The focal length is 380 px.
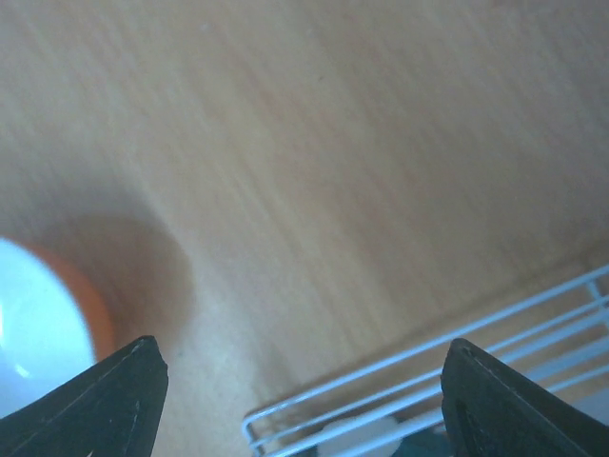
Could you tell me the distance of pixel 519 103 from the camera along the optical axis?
18.7 cm

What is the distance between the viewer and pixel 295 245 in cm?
19.9

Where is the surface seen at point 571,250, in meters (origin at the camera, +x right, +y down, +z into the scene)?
(0.137, 0.013, 0.188)

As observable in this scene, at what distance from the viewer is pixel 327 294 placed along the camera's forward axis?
19.9cm

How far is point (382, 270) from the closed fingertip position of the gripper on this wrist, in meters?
0.109

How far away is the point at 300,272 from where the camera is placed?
199 millimetres

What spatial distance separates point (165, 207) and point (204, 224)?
2.4 cm

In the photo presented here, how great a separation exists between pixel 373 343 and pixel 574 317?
4.04 inches

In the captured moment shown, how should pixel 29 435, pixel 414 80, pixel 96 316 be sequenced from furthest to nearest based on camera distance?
pixel 414 80, pixel 96 316, pixel 29 435

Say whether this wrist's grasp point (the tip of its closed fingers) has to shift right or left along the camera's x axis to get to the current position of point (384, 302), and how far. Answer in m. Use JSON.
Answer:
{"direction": "right", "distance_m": 0.043}

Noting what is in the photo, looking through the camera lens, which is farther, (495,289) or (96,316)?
(495,289)

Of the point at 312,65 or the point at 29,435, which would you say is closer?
the point at 29,435

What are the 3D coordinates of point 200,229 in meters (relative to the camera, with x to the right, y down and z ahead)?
(-0.055, 0.002, 0.202)

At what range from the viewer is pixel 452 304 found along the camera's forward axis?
0.194 metres

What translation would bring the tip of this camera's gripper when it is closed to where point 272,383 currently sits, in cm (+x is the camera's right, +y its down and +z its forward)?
(-1.7, 5.2, 10.8)

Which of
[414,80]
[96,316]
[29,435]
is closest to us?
[29,435]

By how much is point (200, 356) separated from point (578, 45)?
25.3 cm

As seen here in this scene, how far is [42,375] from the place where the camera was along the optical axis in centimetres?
19.9

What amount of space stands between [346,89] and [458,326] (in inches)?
5.36

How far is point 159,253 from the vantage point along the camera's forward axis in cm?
20.4

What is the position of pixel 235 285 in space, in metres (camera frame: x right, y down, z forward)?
(-0.036, 0.032, 0.202)

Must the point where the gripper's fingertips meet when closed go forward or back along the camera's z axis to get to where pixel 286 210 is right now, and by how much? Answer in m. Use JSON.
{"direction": "forward", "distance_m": 0.103}

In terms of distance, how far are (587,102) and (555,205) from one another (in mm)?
53

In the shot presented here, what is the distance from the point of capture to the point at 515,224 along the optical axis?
19.0cm

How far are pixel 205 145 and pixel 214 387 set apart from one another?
0.436ft

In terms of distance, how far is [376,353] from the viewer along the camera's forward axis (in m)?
0.198

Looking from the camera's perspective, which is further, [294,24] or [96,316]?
[294,24]
